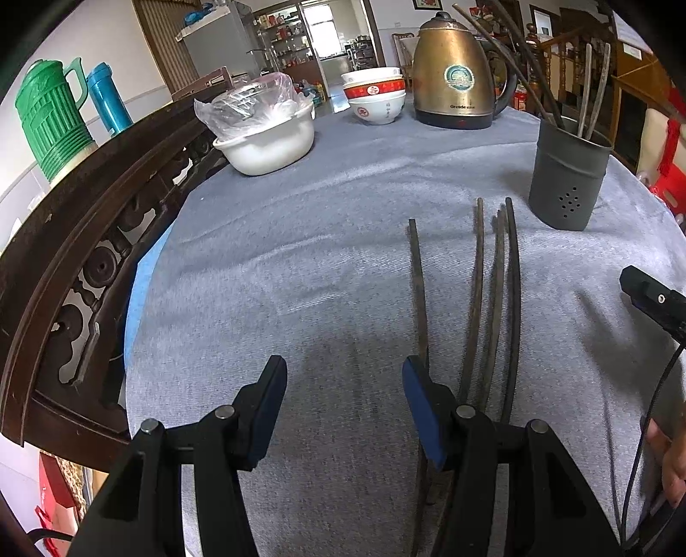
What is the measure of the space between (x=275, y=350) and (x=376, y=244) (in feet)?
0.40

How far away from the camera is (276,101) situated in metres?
0.30

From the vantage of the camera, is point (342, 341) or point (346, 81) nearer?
point (342, 341)

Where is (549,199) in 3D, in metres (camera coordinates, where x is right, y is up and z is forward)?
(0.195, 0.090, 0.180)

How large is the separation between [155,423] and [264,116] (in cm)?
38.5

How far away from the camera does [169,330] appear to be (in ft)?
0.73

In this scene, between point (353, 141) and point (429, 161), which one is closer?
point (429, 161)

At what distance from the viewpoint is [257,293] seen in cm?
22.3

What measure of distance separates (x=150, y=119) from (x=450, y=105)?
1.814ft

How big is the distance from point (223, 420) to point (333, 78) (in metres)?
5.00

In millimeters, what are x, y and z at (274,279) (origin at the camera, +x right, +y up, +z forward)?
(-60, 13, 228)

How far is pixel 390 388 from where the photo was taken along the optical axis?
15.1 centimetres

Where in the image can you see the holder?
(568, 180)

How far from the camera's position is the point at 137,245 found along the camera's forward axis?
13.13 inches

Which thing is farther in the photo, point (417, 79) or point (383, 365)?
point (417, 79)

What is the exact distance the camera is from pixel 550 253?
0.574 feet

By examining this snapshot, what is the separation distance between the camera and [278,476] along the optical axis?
0.13 m

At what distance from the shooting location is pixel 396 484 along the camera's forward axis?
4.54 inches
